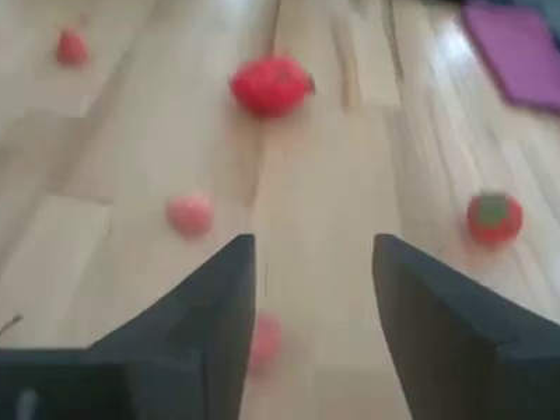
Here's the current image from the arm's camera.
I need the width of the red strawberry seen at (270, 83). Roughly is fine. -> roughly 6 centimetres
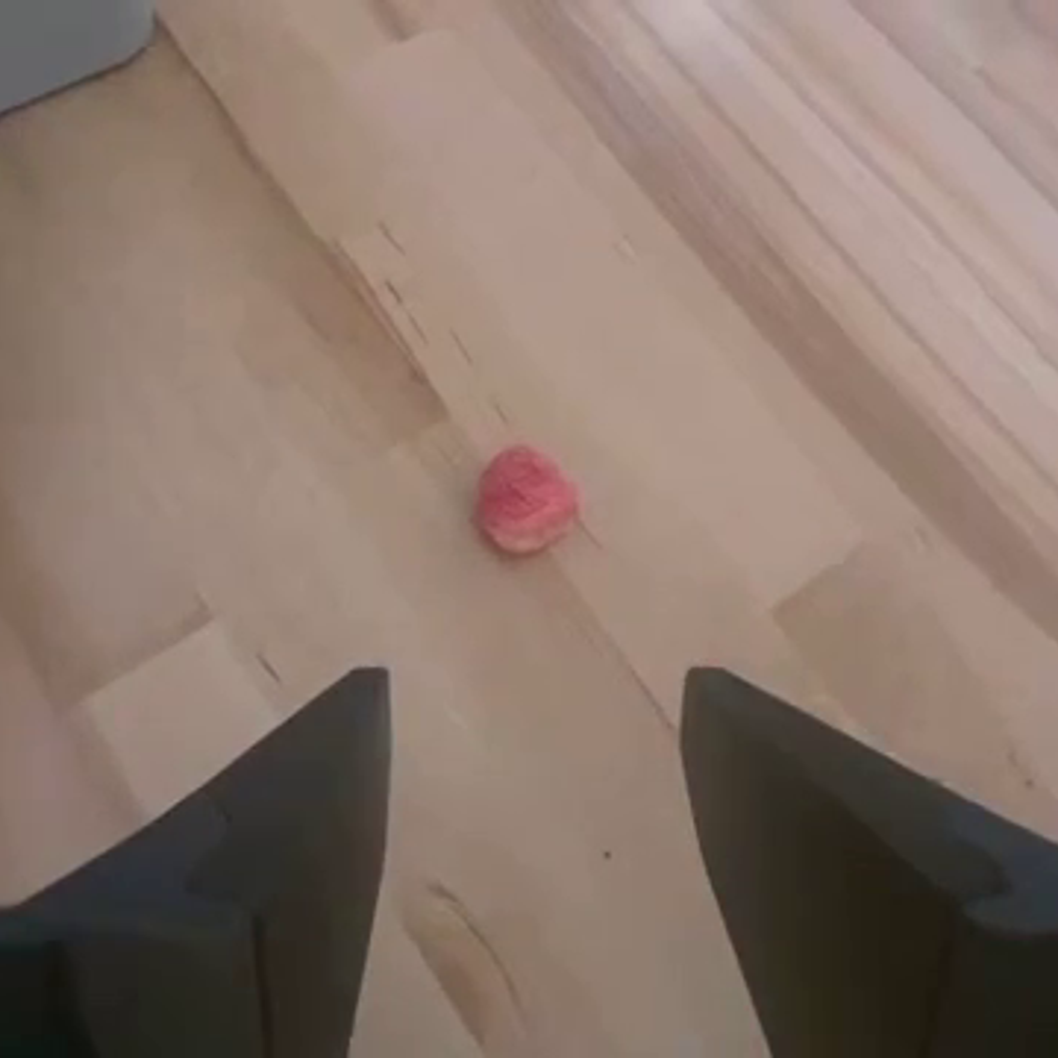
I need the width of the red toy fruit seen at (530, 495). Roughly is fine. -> roughly 3 centimetres
